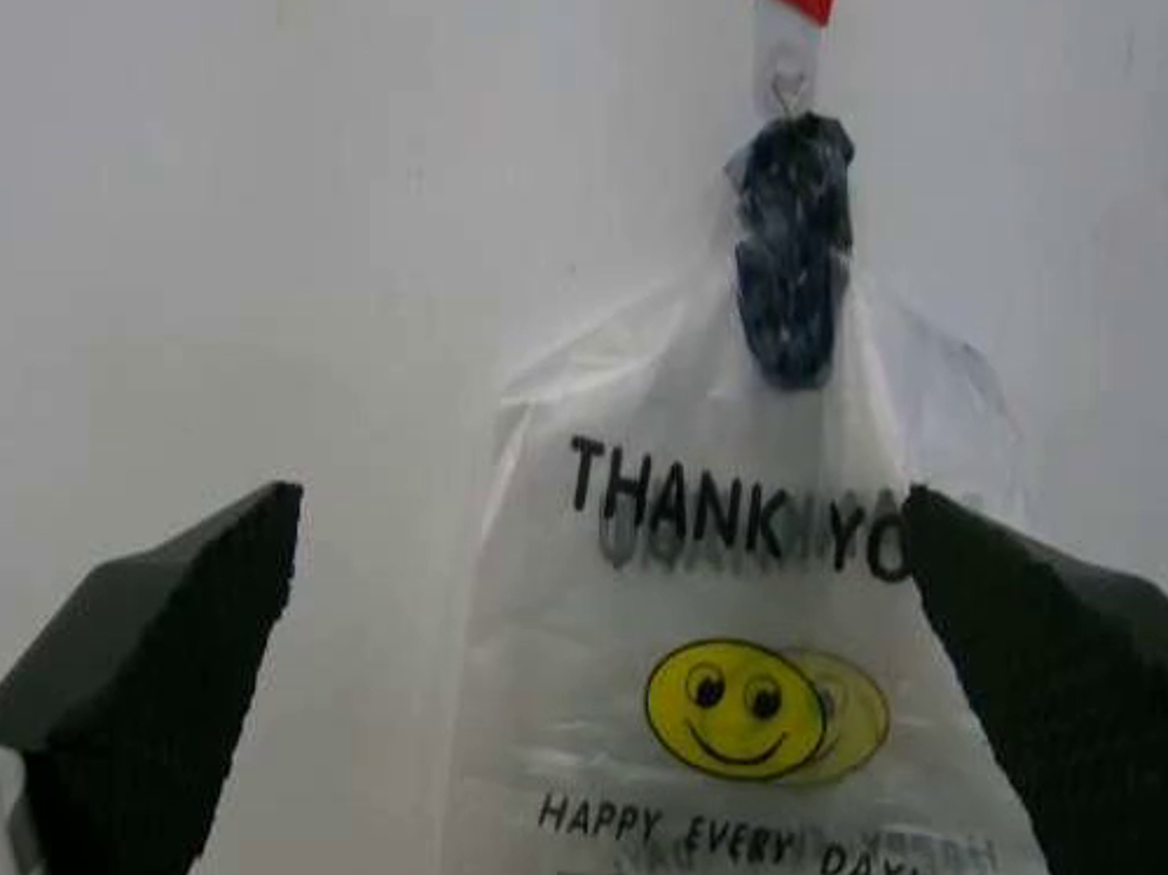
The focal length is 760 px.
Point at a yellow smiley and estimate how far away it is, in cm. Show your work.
Location: (733, 707)
Endpoints: (647, 711), (822, 711)
Apparent span = 822 − 647 = 175 px
Physical span ≈ 10.5 cm
Depth = focal length × physical span ÷ apparent span = 760 × 10.5 ÷ 175 = 45.6 cm
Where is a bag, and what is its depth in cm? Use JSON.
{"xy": [733, 796], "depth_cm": 43.6}
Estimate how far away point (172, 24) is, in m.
0.367
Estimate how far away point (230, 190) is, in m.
0.381
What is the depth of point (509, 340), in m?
0.424
